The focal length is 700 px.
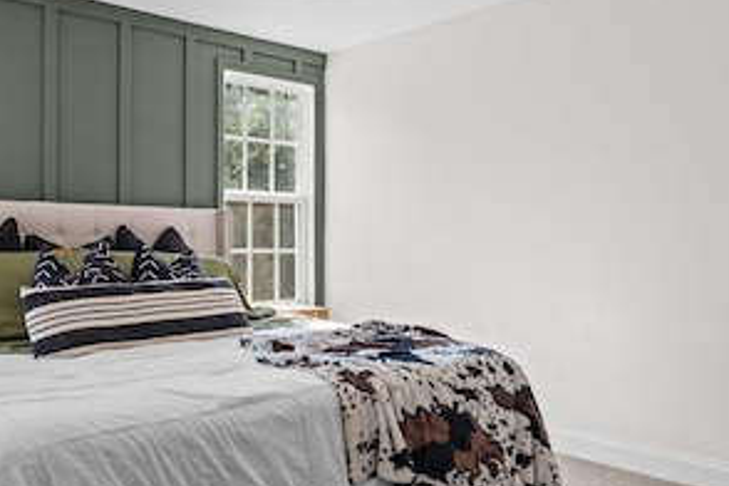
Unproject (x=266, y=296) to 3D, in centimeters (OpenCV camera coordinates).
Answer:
(-73, 38, 494)

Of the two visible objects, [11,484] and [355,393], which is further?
[355,393]

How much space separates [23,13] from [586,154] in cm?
307

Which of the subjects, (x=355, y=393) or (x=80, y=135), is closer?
(x=355, y=393)

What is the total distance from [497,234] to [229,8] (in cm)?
206

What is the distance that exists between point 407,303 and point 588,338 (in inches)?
46.9

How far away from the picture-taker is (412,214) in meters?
4.65

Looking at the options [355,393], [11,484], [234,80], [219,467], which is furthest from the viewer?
[234,80]

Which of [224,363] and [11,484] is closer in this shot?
[11,484]

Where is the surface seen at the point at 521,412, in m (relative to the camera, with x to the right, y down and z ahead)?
(0.52, 0.59, 2.56)

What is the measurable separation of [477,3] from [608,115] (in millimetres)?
1009

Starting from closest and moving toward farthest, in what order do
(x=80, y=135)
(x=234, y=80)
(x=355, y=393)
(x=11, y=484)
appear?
(x=11, y=484) < (x=355, y=393) < (x=80, y=135) < (x=234, y=80)

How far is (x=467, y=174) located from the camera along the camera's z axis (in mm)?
4363

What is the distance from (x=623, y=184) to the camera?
3.76m

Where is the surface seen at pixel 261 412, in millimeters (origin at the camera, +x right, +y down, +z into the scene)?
(-280, 444, 1811)

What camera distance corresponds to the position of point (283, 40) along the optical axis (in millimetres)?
4788

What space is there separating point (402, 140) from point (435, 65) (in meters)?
0.51

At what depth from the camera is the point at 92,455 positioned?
4.77ft

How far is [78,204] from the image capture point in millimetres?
3615

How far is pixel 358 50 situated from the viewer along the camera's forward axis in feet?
16.3

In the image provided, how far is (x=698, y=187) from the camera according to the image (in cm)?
354

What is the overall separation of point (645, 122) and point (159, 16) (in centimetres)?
275

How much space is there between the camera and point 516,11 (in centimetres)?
412
